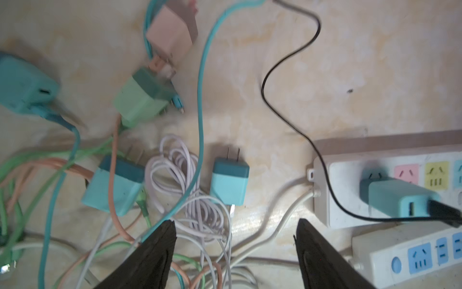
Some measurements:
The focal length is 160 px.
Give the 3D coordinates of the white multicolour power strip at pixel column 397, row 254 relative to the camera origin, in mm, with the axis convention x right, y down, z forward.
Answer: (209, 140, 206)
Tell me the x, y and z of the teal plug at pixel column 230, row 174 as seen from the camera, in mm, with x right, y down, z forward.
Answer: (-4, 38, 181)
